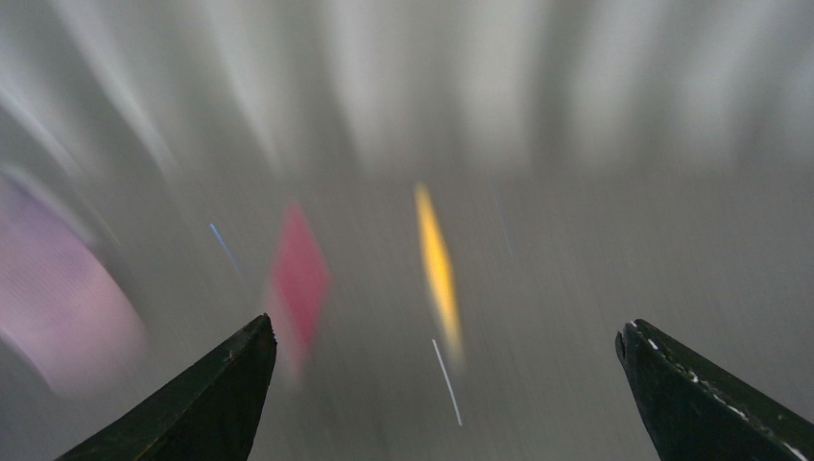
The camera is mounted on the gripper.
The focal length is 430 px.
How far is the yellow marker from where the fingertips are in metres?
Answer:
0.307 metres
